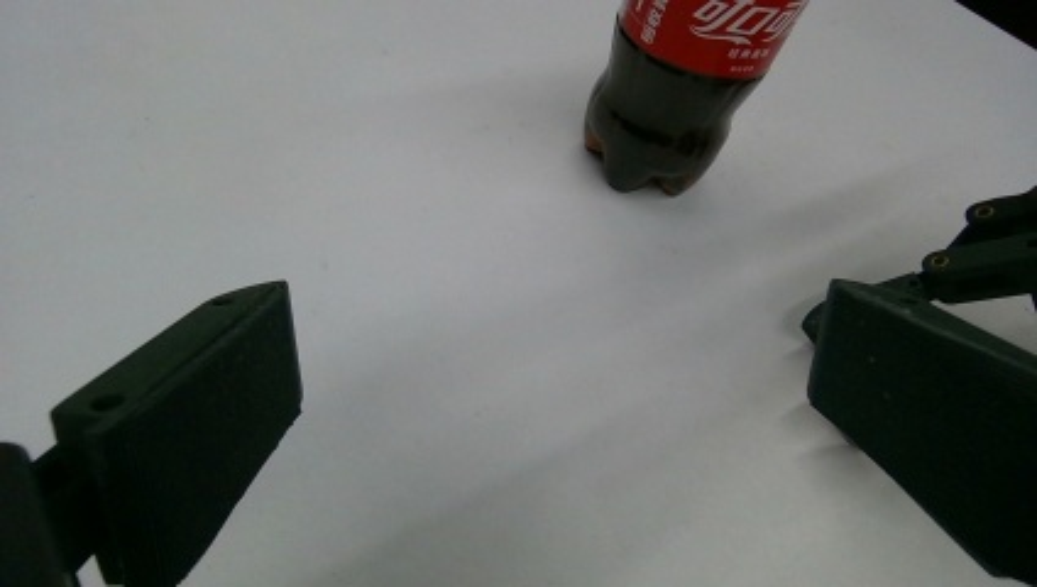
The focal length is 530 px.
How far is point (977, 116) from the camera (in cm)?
33.8
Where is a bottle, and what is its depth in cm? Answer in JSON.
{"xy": [695, 47], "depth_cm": 18.0}
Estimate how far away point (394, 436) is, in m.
0.164
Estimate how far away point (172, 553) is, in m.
0.064
